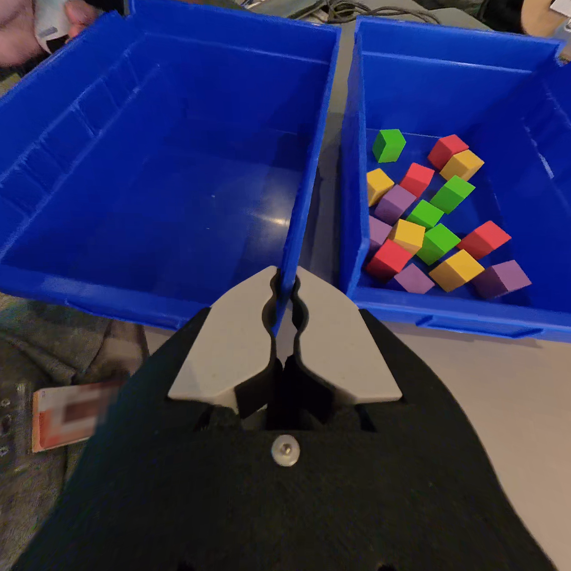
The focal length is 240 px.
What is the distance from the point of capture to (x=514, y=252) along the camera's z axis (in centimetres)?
24.4

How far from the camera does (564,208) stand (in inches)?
8.26

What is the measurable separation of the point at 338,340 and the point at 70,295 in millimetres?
164

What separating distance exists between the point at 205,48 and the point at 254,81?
2.17 inches

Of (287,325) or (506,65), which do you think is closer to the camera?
(287,325)

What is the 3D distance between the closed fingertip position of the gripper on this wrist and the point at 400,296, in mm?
82

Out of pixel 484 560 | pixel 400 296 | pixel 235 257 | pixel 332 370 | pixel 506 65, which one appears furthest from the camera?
pixel 506 65

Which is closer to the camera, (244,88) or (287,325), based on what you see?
(287,325)

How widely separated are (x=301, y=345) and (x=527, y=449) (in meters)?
0.225

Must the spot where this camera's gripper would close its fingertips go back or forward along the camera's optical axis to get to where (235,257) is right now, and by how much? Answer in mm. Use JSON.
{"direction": "forward", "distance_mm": 90}

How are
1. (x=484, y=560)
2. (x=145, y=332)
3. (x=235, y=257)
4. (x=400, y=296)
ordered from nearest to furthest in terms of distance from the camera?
(x=484, y=560) → (x=400, y=296) → (x=145, y=332) → (x=235, y=257)

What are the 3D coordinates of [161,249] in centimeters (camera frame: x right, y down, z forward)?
(-12.1, -3.6, 23.4)

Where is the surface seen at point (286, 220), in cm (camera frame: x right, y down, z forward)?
(0.1, -6.9, 25.5)

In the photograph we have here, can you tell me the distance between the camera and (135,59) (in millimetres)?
243

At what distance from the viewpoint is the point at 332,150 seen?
1.009 ft

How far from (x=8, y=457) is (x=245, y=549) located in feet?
0.924

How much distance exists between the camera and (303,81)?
26.4cm

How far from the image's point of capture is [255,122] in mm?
308

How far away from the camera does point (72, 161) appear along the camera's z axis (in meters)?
0.205

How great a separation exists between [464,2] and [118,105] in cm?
400.0

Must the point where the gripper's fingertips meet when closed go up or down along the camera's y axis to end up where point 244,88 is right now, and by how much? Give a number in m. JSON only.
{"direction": "up", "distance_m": 0.221}

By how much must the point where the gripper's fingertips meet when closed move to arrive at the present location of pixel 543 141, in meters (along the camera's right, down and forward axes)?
(0.254, -0.133, 0.091)

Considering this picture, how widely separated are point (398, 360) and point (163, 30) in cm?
36.6

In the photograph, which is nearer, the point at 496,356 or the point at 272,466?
the point at 272,466

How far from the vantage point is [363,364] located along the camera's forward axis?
7.3 centimetres

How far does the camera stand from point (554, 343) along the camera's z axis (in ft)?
0.704

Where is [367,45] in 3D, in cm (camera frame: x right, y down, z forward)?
(8.9, -26.0, 26.0)
